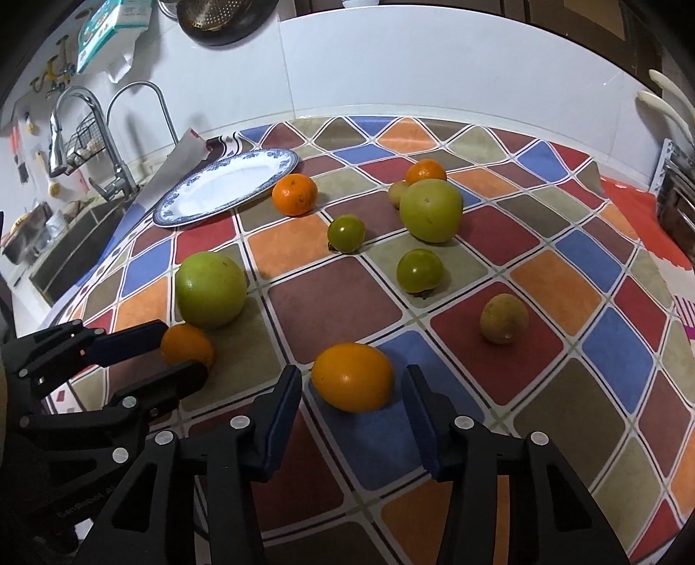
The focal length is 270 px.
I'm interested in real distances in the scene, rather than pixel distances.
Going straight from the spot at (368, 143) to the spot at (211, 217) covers 0.259 m.
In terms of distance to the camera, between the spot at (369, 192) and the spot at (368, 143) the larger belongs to the spot at (368, 143).
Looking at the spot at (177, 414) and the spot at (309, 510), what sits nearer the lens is the spot at (309, 510).
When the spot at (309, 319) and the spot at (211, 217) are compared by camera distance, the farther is the spot at (211, 217).
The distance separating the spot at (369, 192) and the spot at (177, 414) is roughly 0.255 m.
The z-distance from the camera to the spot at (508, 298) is 0.129 m.
